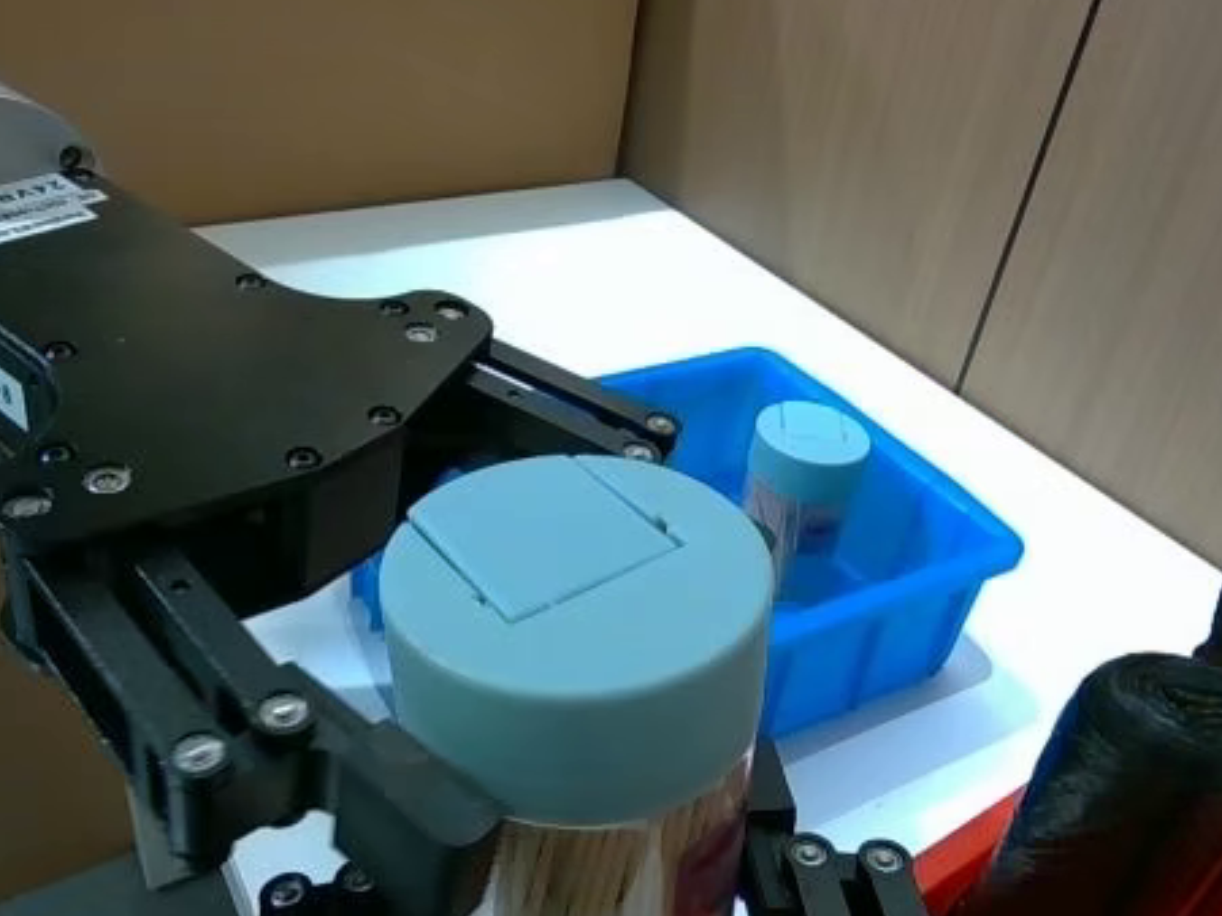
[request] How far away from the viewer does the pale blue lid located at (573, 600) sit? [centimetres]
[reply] Roughly 12.0 centimetres
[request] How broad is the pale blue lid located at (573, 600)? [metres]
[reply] Roughly 0.042 metres
